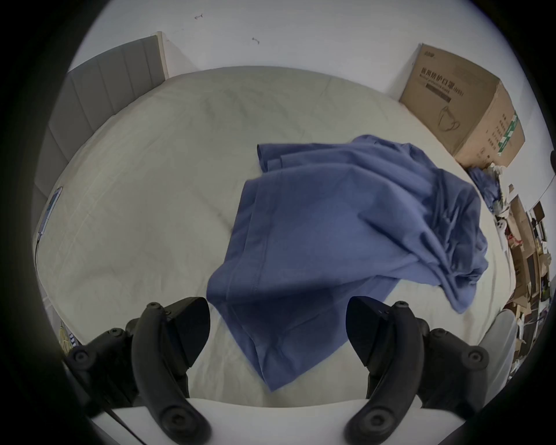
The segment joining the surface at (279, 112) and the surface at (340, 319) has a length of 343 millimetres.
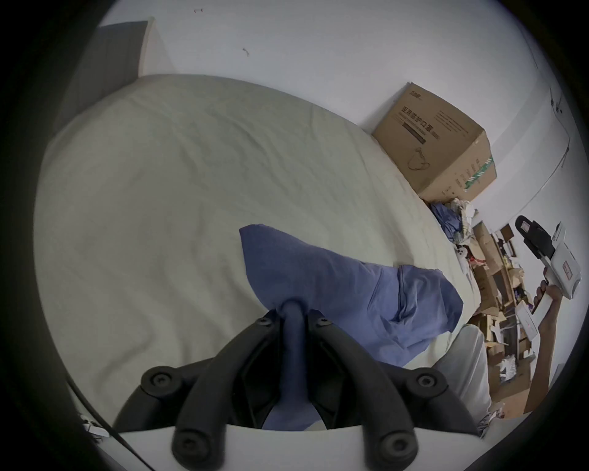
The segment joining the surface at (344, 141) and the surface at (186, 173) has a length of 563 millimetres.
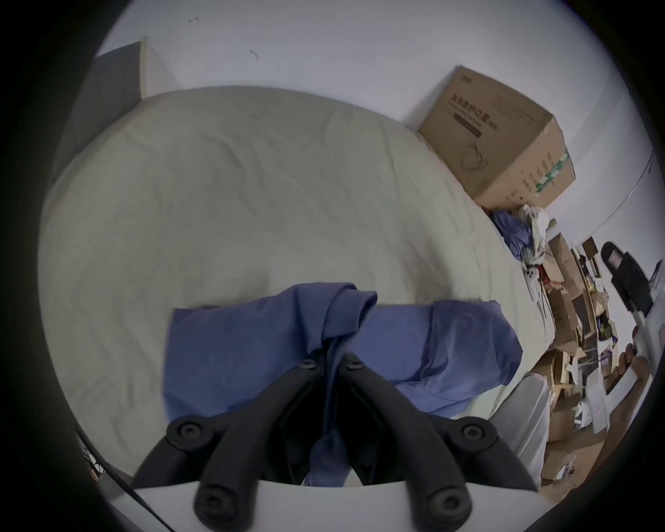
The segment joining the surface at (399, 145) and the surface at (455, 134) has a length of 366 millimetres.
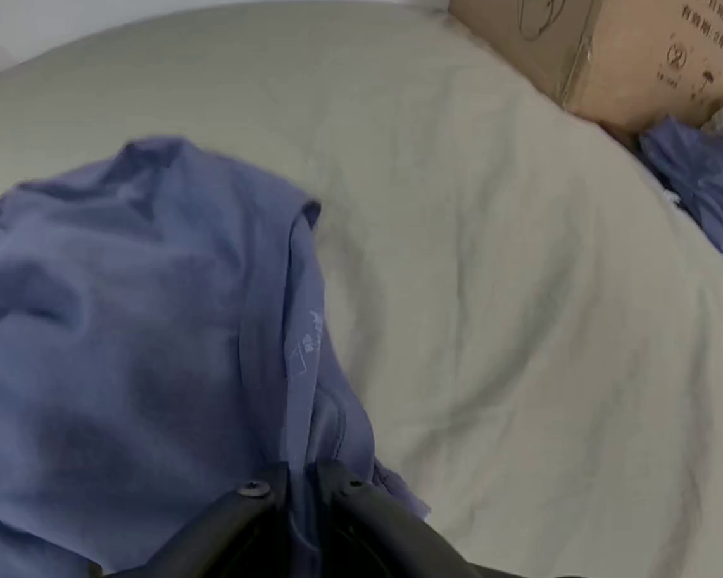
The segment joining the surface at (31, 86) and the surface at (99, 464) has a length of 734 millimetres.
